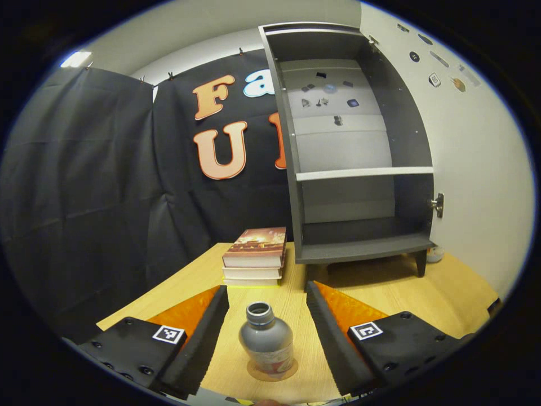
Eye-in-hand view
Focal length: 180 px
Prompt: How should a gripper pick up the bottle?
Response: Grip its sides gently, keeping it upright.

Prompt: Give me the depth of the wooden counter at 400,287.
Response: 32.6 cm

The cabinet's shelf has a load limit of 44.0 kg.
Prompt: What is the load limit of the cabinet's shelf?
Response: The load limit of the cabinet's shelf is 44.0 kg.

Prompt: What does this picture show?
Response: A gripper's two jaws reach toward a grey bottle on a wooden table, with stacked books, a dark grey cabinet and large letters on a black cloth behind.

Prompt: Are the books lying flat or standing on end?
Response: The books are lying flat in a stack.

